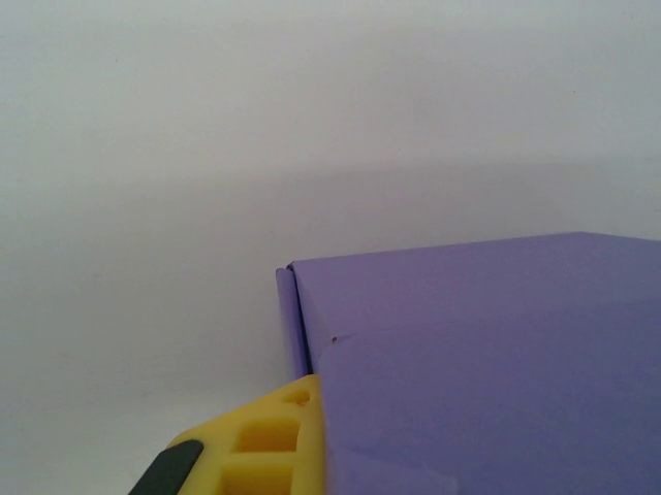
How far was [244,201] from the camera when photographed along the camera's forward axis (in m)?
0.20

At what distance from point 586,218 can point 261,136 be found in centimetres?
18.3

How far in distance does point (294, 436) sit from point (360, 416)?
0.01 metres

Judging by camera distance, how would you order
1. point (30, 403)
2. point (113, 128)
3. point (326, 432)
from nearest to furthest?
point (326, 432) < point (30, 403) < point (113, 128)

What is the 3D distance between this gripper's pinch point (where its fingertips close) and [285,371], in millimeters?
93

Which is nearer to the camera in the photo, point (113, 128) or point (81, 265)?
point (81, 265)

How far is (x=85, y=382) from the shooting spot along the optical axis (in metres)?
0.17

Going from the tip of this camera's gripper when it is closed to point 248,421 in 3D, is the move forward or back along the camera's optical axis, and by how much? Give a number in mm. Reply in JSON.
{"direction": "back", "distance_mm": 22}

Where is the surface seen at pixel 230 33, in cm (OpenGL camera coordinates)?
(-5.5, 12.2, -23.0)

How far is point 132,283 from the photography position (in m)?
0.18

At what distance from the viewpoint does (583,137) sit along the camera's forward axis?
236 mm

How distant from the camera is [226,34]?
0.23 metres

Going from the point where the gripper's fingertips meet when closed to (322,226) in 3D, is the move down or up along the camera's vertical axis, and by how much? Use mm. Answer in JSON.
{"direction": "up", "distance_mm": 45}

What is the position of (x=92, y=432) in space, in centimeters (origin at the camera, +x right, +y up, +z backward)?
(-9.7, -7.7, -16.6)

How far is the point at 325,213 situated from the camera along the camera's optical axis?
0.20 metres

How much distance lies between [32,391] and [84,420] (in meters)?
0.03

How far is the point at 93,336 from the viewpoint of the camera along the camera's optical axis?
0.18m

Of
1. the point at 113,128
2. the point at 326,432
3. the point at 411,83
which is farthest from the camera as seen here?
the point at 411,83

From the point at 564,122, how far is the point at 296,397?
0.783 feet

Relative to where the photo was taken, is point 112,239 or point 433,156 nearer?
point 112,239

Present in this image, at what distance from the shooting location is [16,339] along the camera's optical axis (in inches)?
6.81

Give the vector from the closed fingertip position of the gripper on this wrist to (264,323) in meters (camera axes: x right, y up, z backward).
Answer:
(-0.030, 0.000, -0.094)

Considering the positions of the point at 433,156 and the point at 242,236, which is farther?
the point at 433,156

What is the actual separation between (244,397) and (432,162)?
0.500 feet

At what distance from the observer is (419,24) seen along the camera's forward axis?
0.25m

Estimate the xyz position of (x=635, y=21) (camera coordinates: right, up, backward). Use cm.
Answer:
(20.6, 15.1, -26.8)

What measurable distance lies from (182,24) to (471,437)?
0.25m
